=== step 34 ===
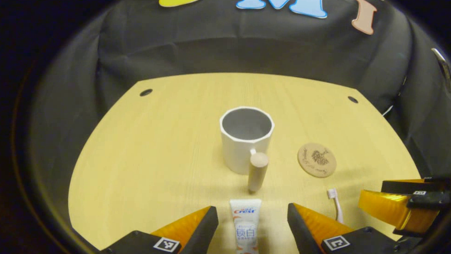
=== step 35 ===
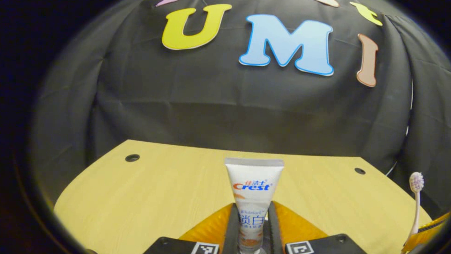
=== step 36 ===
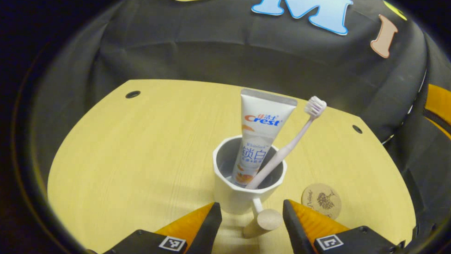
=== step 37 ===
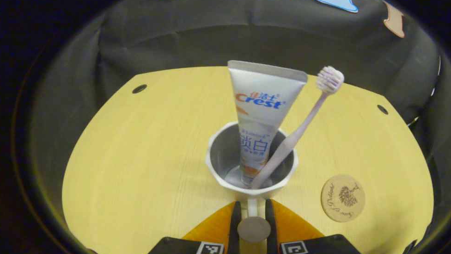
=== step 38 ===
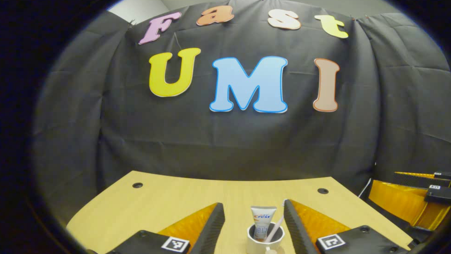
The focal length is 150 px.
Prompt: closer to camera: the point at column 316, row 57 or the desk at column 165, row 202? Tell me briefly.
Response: The nearer one is the desk at column 165, row 202.

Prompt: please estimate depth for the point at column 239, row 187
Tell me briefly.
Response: Its depth is about 26.2 in.

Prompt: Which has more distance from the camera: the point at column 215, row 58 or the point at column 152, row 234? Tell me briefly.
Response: Farther: the point at column 215, row 58

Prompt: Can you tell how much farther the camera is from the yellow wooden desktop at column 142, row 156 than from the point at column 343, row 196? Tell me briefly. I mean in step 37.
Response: I'd say 4.0 in.

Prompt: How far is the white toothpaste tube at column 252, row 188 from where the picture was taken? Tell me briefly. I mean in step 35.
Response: 3.6 in or so.

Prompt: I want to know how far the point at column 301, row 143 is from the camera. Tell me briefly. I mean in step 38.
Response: About 27.0 in from the camera.

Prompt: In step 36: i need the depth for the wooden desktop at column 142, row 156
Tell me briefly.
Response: Looks like 11.1 in.

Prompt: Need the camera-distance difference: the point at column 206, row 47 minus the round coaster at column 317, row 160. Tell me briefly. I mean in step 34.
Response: The gap is 13.5 in.

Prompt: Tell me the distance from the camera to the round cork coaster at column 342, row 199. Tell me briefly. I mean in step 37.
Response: I'd say 6.4 in.

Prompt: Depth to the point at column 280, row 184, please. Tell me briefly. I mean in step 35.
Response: Its depth is about 14.8 in.

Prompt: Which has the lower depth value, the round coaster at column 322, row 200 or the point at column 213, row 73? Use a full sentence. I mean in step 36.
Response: The round coaster at column 322, row 200 is the nearer one.

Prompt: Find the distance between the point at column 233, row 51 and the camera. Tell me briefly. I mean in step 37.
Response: Roughly 20.3 in from the viewpoint.

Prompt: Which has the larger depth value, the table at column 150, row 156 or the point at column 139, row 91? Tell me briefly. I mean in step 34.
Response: the point at column 139, row 91

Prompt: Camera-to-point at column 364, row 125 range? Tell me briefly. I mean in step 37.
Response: 11.4 in or so.

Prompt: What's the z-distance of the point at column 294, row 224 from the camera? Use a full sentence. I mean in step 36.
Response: The camera is 3.3 in from the point at column 294, row 224.

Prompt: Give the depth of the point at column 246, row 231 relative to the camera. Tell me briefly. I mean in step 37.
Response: Roughly 3.3 in.

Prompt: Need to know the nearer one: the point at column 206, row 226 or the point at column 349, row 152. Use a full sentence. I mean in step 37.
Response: It looks like the point at column 206, row 226 is nearer.

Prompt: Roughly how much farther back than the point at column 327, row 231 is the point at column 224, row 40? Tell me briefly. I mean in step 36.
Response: Around 17.8 in, I think.

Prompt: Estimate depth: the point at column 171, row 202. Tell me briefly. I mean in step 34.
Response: Roughly 8.8 in from the viewpoint.

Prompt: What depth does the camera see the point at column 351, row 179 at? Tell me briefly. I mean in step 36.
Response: Depth: 10.2 in.

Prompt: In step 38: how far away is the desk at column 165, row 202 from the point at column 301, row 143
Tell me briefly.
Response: Roughly 28.7 in in a straight line.

